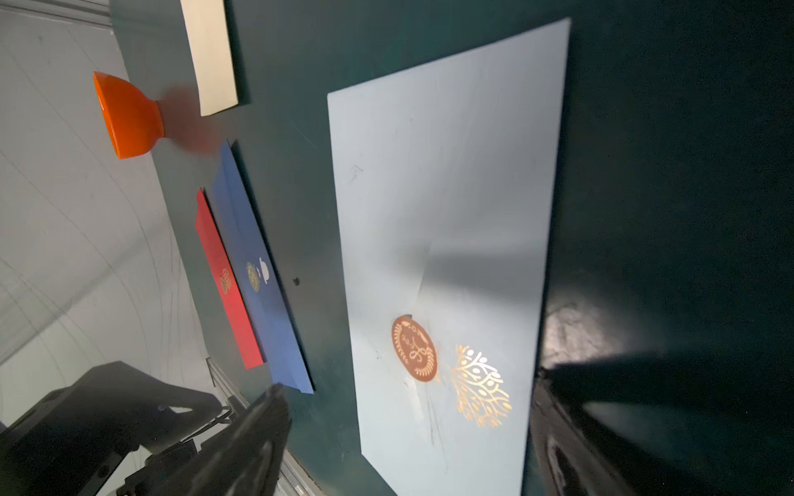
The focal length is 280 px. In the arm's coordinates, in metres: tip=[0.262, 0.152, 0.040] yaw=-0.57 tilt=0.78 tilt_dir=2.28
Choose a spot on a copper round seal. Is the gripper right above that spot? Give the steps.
Copper round seal: pixel (414, 348)
Going straight down, the gripper lands at: (457, 357)
Error right in the image ≈ -0.024 m
Error up in the image ≈ -0.007 m (measured in the arm's xy plane; from this camera angle, the point appears above the landing spot)
Image right, in the arm's axes = (cos(yaw), sin(yaw)) = (cos(-0.57), sin(-0.57)) = (0.842, -0.540)
Image up, in the arm's axes = (-sin(yaw), cos(yaw)) = (0.540, 0.842)
Move = error right × image right + error up × image up = -0.024 × (0.842, -0.540) + (-0.007) × (0.540, 0.842) = (-0.024, 0.007) m
Target = tip + move = (0.262, 0.152) + (-0.024, 0.007) = (0.238, 0.159) m
Distance to move = √((-0.024)² + 0.007²) = 0.025 m
Lined up (within 0.02 m)? 0.025 ≥ 0.02, so no
